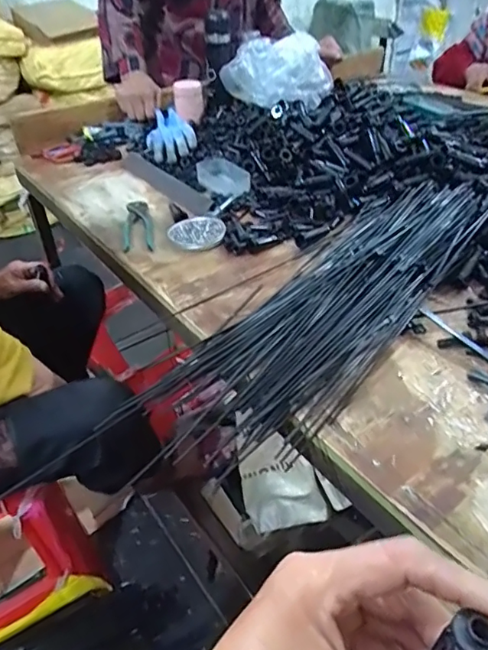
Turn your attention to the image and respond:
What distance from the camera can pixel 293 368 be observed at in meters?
0.558

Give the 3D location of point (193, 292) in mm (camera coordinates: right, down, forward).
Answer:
(-67, -44, 702)

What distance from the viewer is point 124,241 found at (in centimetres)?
81.4

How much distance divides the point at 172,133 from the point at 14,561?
101.4 cm

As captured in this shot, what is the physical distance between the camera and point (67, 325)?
999 millimetres

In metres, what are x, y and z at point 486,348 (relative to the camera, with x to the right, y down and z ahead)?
(0.269, 0.026, 0.578)

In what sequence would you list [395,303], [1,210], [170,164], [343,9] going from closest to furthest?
[395,303] < [170,164] < [1,210] < [343,9]

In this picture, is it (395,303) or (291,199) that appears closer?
(395,303)

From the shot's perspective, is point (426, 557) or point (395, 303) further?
point (395, 303)

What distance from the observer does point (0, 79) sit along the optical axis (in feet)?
6.473

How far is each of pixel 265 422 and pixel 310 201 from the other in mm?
463

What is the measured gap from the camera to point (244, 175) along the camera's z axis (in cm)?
90.5

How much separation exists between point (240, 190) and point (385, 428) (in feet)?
1.753

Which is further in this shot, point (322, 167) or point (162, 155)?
point (162, 155)

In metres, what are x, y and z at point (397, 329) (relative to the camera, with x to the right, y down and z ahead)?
(0.174, 0.005, 0.593)

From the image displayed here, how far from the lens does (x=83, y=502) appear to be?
124.1 cm

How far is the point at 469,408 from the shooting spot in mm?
521

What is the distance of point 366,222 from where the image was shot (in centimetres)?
80.9

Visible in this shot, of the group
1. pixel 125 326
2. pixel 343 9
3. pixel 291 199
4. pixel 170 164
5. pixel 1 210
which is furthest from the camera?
pixel 343 9

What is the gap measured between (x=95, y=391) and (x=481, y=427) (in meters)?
0.464

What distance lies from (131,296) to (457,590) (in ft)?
3.973

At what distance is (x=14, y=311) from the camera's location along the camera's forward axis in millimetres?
943

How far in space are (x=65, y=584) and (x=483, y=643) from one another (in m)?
1.005
